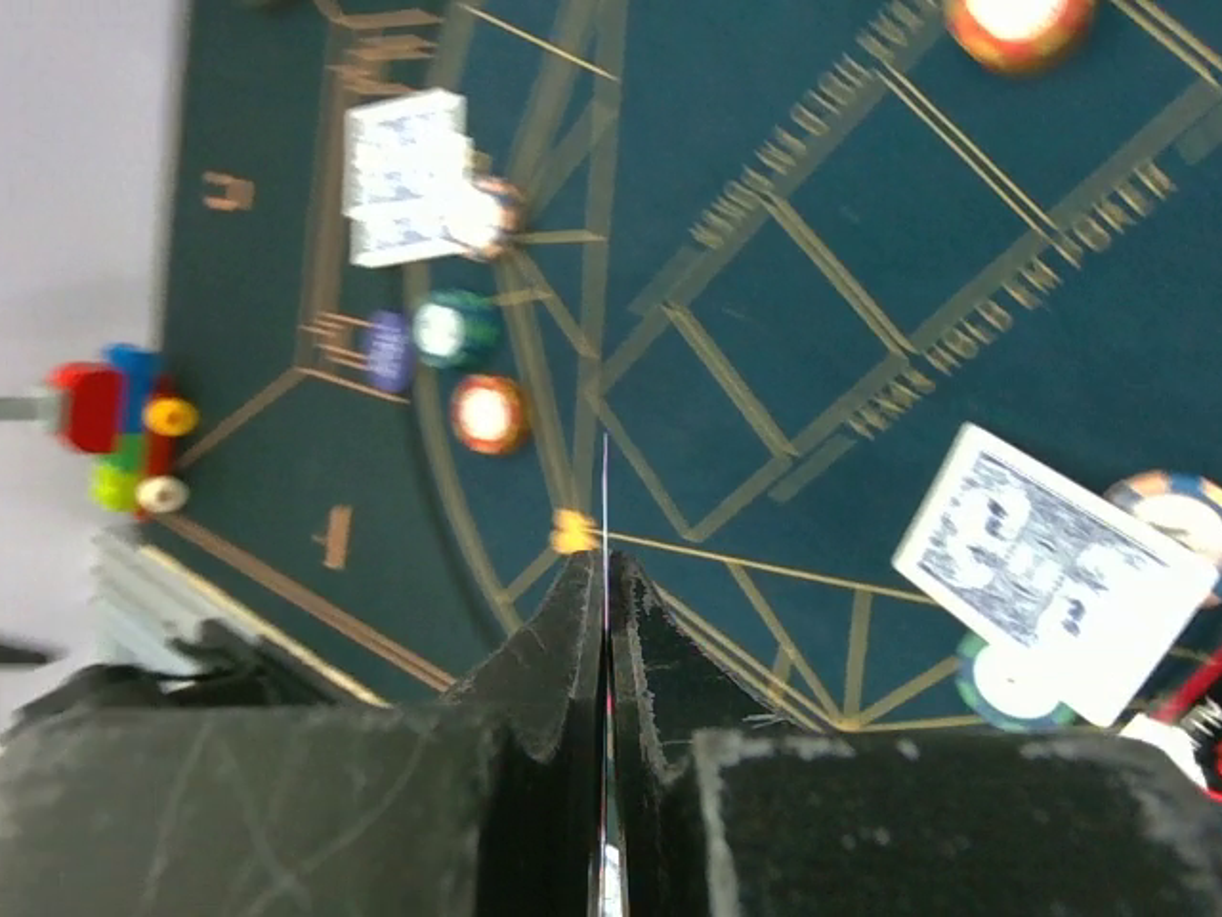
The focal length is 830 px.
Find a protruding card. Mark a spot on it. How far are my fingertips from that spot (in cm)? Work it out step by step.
Where the fingertips would meet: at (604, 617), depth ≈ 14.8 cm
Protruding card: at (1041, 564), depth ≈ 27.9 cm
Forward = object depth - fingertip depth = 27.9 - 14.8 = 13.1 cm
Right of the fingertips ≈ 14.6 cm
Down from the fingertips ≈ 0.6 cm
Distance = sqrt(forward^2 + right^2 + down^2) = sqrt(13.1^2 + 14.6^2 + 0.6^2) = 19.6 cm
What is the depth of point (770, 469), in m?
0.351
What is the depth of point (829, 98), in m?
0.329
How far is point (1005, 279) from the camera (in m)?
0.294
